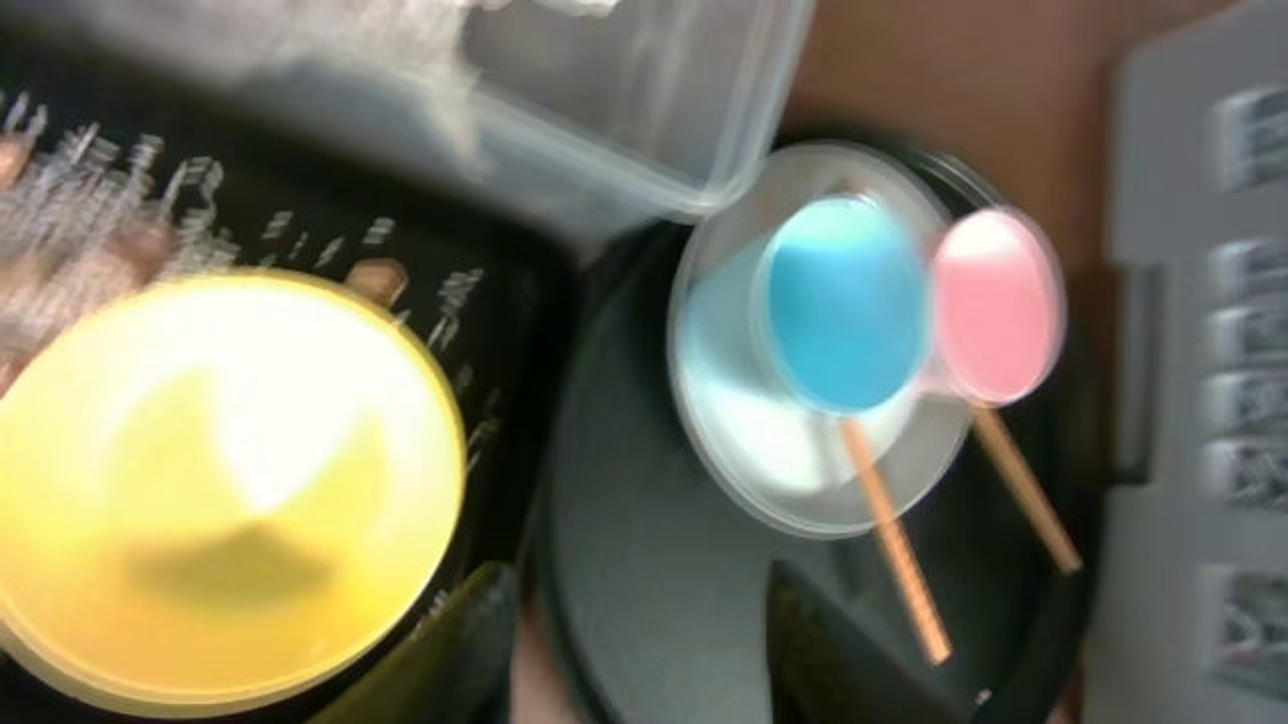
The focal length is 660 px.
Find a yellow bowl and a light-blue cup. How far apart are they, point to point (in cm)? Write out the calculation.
Yellow bowl: at (234, 445), depth ~ 22.5 cm
Light-blue cup: at (808, 312), depth ~ 26.8 cm
Gap in the image plane ~ 21.5 cm
Depth gap = 26.8 - 22.5 = 4.3 cm
Distance = sqrt(gap in the image plane**2 + depth gap**2) = sqrt(21.5**2 + 4.3**2) = 21.9 cm
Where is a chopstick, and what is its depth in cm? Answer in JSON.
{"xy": [918, 604], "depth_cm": 32.3}
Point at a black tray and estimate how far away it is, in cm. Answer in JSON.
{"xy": [453, 242], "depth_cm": 26.1}
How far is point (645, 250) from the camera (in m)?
0.293
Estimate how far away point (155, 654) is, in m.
0.196
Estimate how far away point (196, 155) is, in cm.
22.6
